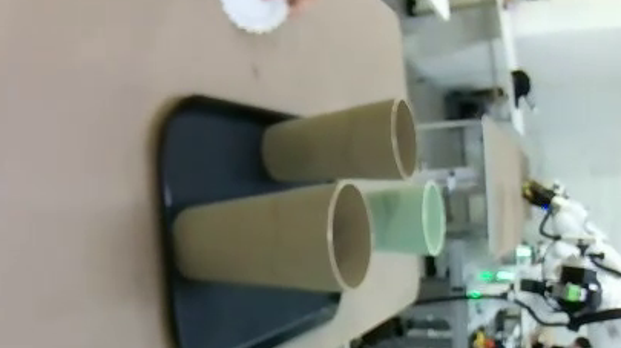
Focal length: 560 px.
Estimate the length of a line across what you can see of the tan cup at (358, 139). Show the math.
True size: about 17.0 cm
Edges: (262, 143), (415, 138)
Size in the image = sqrt((415 - 262)^2 + (143 - 138)^2) = 153 px
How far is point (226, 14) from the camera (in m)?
0.557
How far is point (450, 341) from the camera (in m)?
2.431
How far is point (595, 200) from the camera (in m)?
4.580
